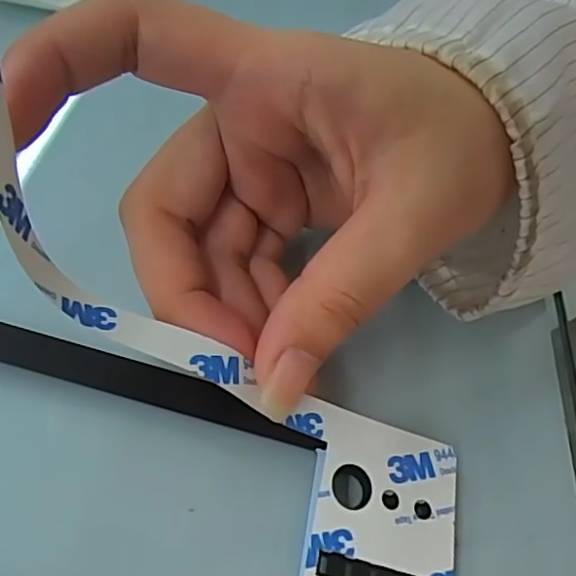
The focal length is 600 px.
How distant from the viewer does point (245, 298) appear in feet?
0.536

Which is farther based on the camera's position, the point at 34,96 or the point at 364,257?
the point at 364,257

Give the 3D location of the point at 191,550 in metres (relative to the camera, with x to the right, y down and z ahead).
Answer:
(-0.023, 0.062, 0.146)

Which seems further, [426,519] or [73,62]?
[426,519]

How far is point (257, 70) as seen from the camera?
5.32 inches

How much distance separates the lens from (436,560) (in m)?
0.149

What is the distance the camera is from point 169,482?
0.154 metres

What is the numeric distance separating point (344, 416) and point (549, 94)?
0.326 ft

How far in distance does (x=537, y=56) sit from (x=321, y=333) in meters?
0.093

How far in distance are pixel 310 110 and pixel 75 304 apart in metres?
0.071

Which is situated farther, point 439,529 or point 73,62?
point 439,529

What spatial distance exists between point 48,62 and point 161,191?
0.041 metres

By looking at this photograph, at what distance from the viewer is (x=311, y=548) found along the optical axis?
0.467 feet

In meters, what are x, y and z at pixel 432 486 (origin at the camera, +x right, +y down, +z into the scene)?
(0.037, 0.051, 0.158)

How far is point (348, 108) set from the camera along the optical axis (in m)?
0.141

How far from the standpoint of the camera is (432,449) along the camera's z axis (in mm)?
163

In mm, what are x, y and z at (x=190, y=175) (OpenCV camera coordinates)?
(-25, -29, 152)

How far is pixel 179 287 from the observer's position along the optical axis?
0.483 ft

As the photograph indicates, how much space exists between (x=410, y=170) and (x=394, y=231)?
0.051 ft

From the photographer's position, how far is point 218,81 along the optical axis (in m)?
0.137

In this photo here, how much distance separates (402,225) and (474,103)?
0.119ft
